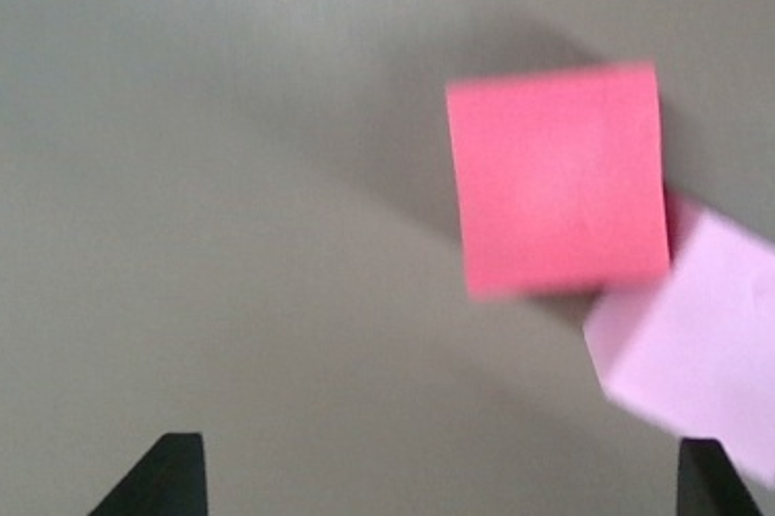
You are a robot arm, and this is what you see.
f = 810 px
Check whether the pink block near (556, 150) sits less than 6 centimeters away from the jaw tips.
a: Yes b: No
b
